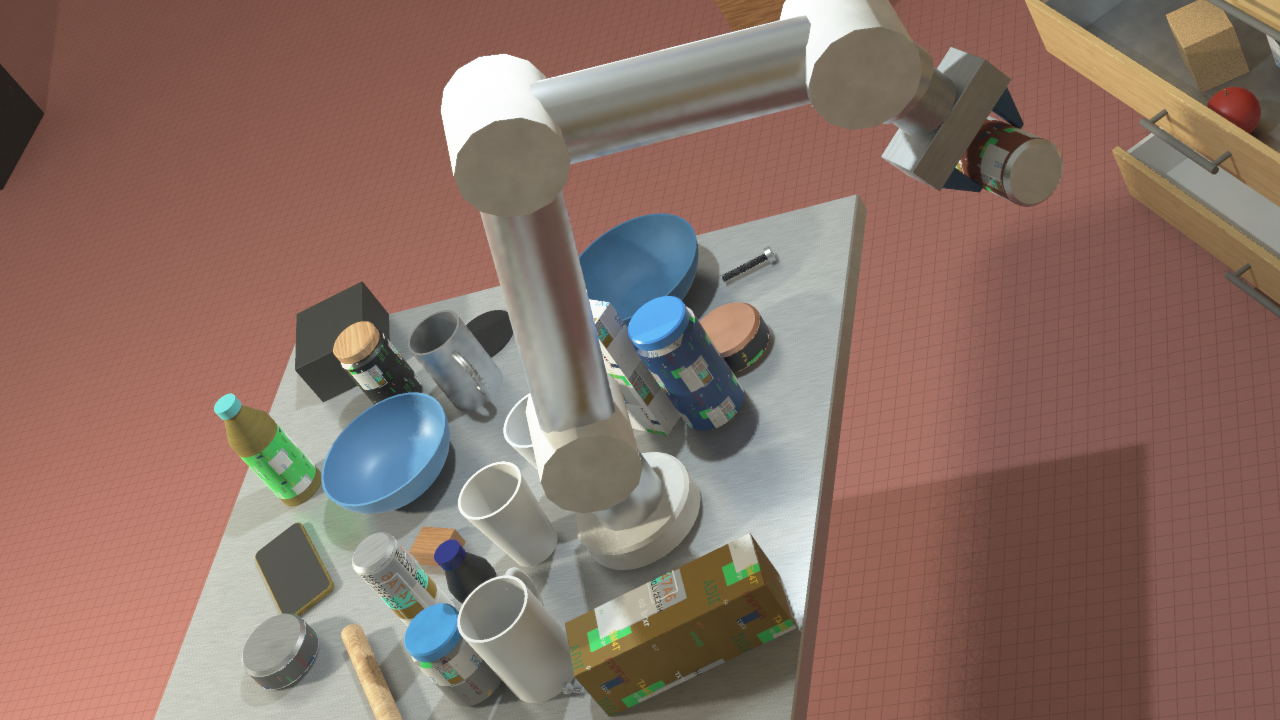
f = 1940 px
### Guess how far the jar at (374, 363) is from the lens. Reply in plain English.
Estimated at 236 centimetres.

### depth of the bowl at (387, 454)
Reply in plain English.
That's 236 centimetres.

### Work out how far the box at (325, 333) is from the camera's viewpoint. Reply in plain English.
Roughly 249 centimetres.

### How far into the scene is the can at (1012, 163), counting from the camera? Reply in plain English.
That's 181 centimetres.

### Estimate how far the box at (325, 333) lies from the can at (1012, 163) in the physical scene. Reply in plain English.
About 103 centimetres, straight-line.

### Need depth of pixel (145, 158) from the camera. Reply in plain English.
Roughly 468 centimetres from the viewpoint.

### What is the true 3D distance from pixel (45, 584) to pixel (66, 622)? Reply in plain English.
It's about 15 centimetres.

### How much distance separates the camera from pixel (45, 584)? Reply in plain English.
Its depth is about 368 centimetres.

